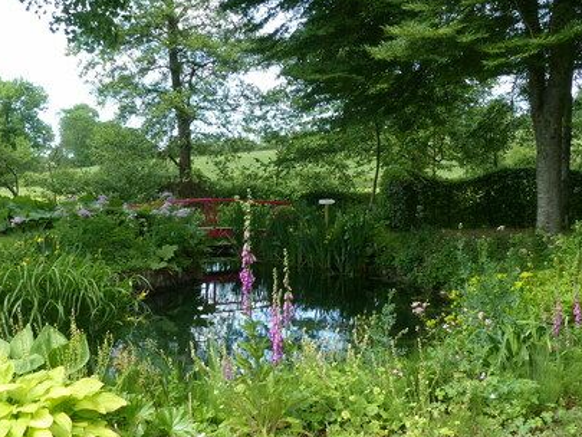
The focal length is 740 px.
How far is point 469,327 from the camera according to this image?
490cm

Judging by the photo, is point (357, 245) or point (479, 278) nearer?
point (479, 278)

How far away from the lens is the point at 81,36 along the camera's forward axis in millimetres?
13233

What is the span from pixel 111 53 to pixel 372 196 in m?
8.33

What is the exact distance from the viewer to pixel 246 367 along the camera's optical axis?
3772 mm

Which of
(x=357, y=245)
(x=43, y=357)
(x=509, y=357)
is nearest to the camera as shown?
(x=43, y=357)

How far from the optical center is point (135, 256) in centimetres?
1004

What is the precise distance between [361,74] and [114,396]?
7.28 meters

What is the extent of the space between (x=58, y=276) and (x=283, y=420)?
3.79 metres

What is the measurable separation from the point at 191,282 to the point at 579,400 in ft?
27.0

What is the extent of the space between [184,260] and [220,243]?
2458mm

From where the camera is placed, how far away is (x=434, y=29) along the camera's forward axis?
8169mm

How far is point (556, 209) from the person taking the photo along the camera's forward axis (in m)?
10.2

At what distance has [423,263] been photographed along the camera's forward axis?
10.8 m

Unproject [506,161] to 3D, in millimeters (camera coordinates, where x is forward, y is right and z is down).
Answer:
(22511, 6448, -1708)

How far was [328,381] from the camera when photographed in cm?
400

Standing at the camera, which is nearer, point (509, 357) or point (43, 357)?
point (43, 357)

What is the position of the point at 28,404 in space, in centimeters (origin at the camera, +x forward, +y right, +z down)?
(306, -110, 78)

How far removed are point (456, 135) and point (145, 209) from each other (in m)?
8.70

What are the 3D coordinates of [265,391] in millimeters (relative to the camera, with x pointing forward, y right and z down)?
(3702, -131, 861)

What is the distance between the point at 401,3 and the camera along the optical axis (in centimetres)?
940

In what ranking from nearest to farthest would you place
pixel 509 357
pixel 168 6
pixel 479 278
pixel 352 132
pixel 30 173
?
pixel 509 357
pixel 479 278
pixel 352 132
pixel 168 6
pixel 30 173

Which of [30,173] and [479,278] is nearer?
[479,278]
